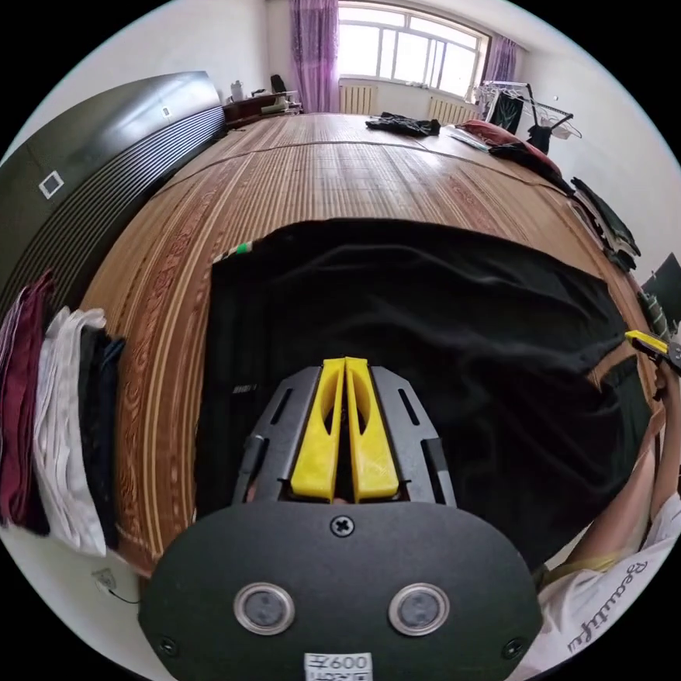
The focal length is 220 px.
Which is at a greater distance from the camera, point x=499, y=481 or point x=193, y=202?
point x=193, y=202
Given point x=197, y=336 and point x=494, y=236, return the one closer to the camera.
point x=197, y=336
For point x=320, y=318 and point x=312, y=174, which is farther from the camera?
point x=312, y=174
Estimate the true distance between point x=197, y=336 and point x=499, y=481. I need it in m. Just the number.
0.375
How far off is point x=496, y=254 from whoever took this picture? I need it in m. Just the number.
0.309
How far would I have to move to get from point x=312, y=174 to point x=320, y=318 in a straight line? I need it in m. Just the number.
0.411
